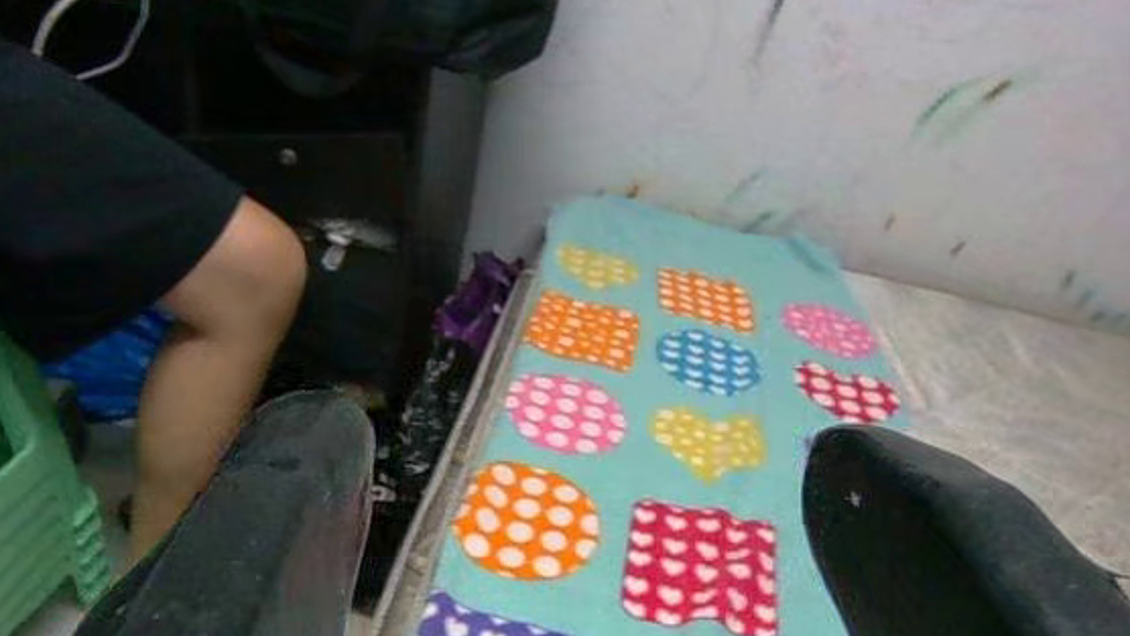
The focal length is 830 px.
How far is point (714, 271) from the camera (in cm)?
116.7
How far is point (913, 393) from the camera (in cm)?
99.3
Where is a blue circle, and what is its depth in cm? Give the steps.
Pixel: (702, 362)
Edges: (659, 343), (756, 383)
Size in pixels = √((756 - 659)² + (383 - 343)²) = 105 px
True size ≈ 12.0 cm
Distance from the camera = focal length × true size / size in pixels = 830 × 12.0 / 105 = 94.9 cm
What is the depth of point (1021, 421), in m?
0.99
